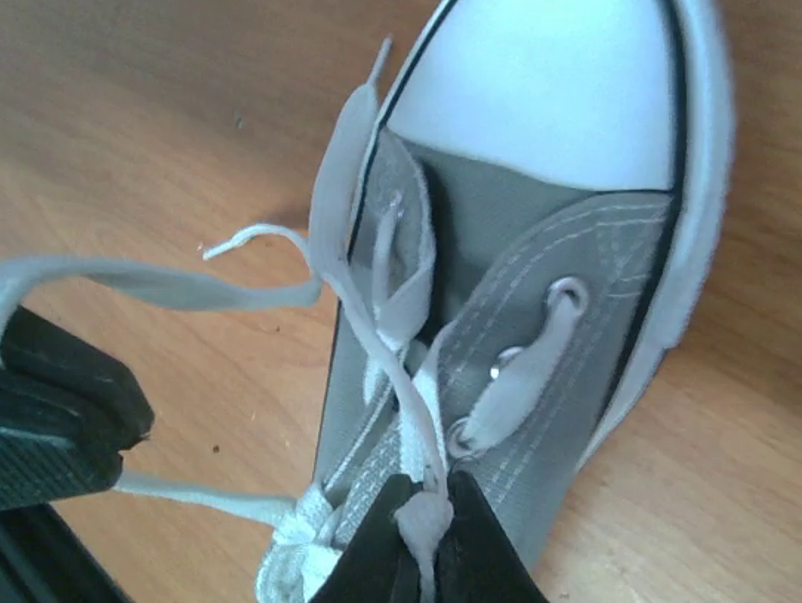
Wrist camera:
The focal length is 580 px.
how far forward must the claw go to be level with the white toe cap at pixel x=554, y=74 Along where the gripper points, the separation between its tips and the white toe cap at pixel x=554, y=74 is 0.052 m.
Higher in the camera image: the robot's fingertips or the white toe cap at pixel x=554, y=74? The white toe cap at pixel x=554, y=74 is higher in the camera image.
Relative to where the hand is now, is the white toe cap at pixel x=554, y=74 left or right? From the hand's current position, the white toe cap at pixel x=554, y=74 is to the right.
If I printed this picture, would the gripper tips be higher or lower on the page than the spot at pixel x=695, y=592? The gripper tips are higher in the picture.
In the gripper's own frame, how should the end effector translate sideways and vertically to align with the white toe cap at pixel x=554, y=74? Aligning the claw with the white toe cap at pixel x=554, y=74 in the gripper's frame takes 0.024 m to the right and 0.061 m up.
